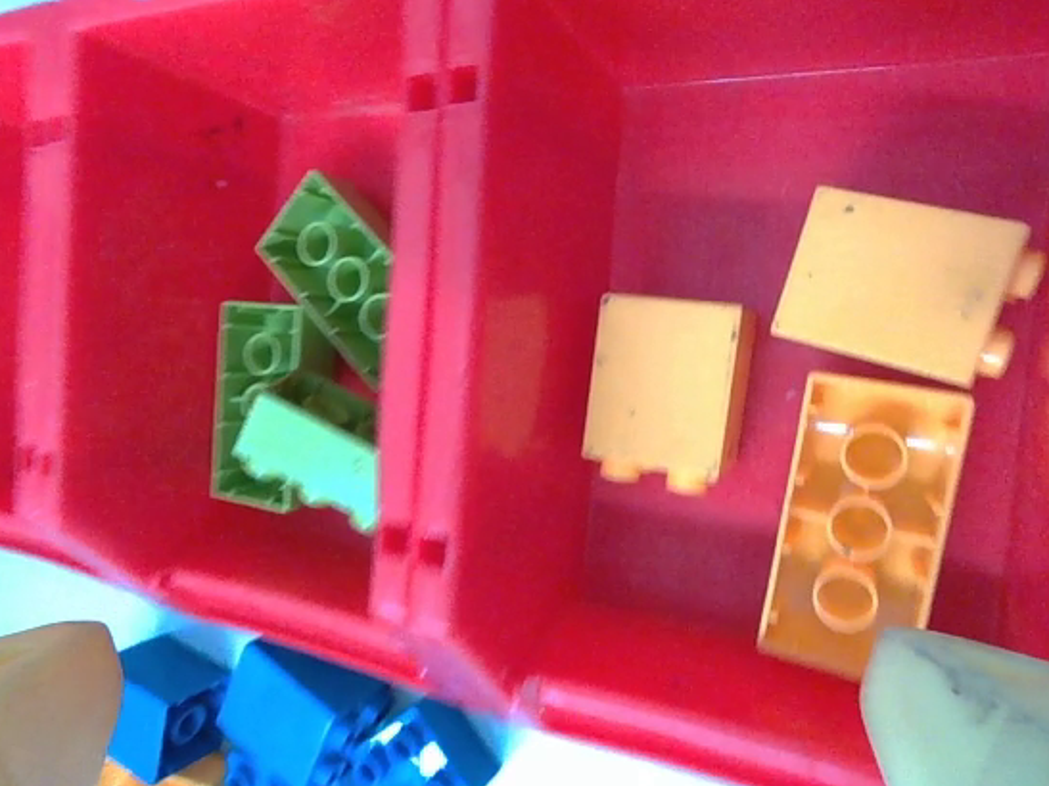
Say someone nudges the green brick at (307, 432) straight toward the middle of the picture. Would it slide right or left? right
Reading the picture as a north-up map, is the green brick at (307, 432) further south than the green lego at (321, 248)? yes
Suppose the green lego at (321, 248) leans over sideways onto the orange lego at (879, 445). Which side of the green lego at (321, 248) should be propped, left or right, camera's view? right
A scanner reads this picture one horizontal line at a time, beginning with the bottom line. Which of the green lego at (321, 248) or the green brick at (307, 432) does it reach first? the green brick
